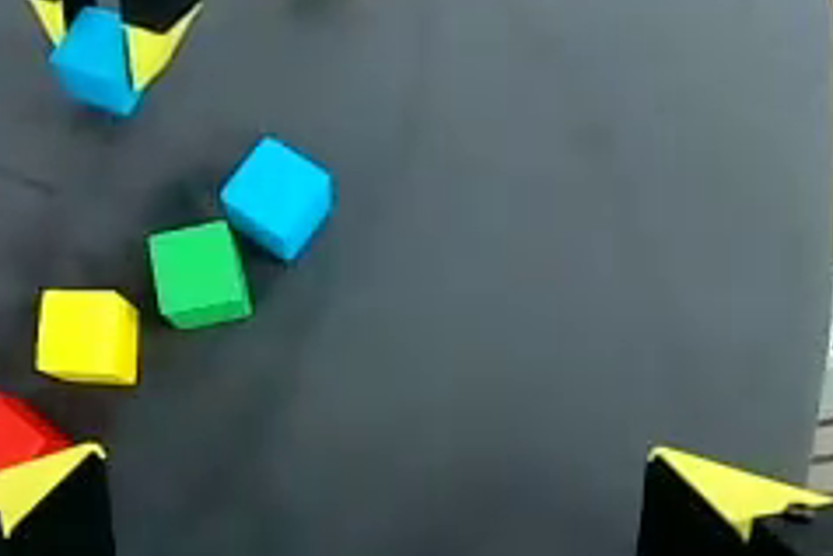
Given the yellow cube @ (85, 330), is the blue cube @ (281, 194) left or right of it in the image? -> right
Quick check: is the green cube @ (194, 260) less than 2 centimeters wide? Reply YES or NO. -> NO.
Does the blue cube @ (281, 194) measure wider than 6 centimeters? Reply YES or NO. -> NO.
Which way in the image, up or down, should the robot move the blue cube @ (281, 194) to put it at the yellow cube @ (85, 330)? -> down
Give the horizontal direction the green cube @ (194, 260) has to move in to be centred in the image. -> right
